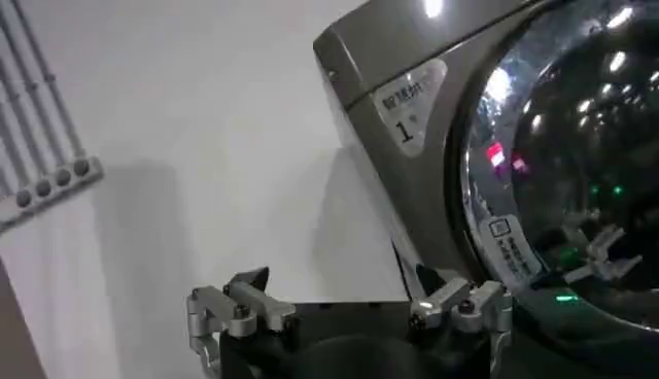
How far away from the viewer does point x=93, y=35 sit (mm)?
It's roughly 1496 millimeters from the lens.
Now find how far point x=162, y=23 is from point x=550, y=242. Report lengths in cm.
About 166.7 centimeters.
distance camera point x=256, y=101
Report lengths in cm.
144.7 centimeters, roughly.
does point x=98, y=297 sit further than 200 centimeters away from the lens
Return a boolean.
False
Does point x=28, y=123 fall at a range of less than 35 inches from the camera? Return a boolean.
False
